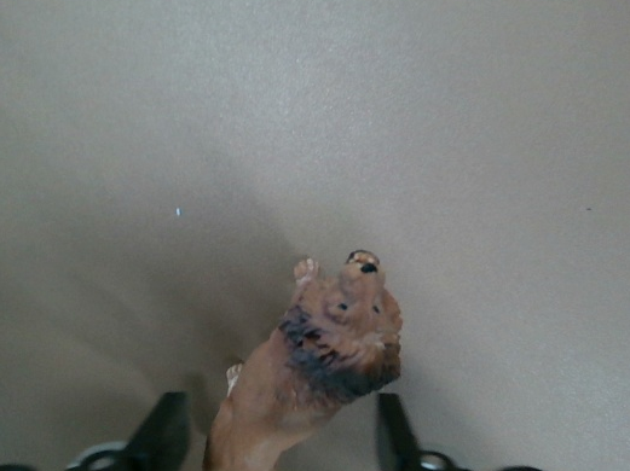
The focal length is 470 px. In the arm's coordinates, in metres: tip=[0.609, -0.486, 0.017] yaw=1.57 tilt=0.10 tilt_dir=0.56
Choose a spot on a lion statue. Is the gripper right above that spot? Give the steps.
Lion statue: at (307, 396)
Going straight down, the gripper lands at: (281, 415)
Error right in the picture ≈ 0.008 m
Error up in the picture ≈ 0.025 m
Picture right, in the arm's axes = (cos(yaw), sin(yaw)) = (cos(1.57), sin(1.57)) = (0.001, 1.000)
Picture up, in the arm's axes = (-sin(yaw), cos(yaw)) = (-1.000, 0.001)
Move = error right * picture right + error up * picture up = 0.008 * (0.001, 1.000) + 0.025 * (-1.000, 0.001) = (-0.025, 0.008) m
Target = tip + move = (0.609, -0.486) + (-0.025, 0.008) = (0.584, -0.478) m
Distance to move = sqrt((-0.025)^2 + 0.008^2) = 0.026 m
Lined up (within 0.02 m)? 0.026 >= 0.02, so no
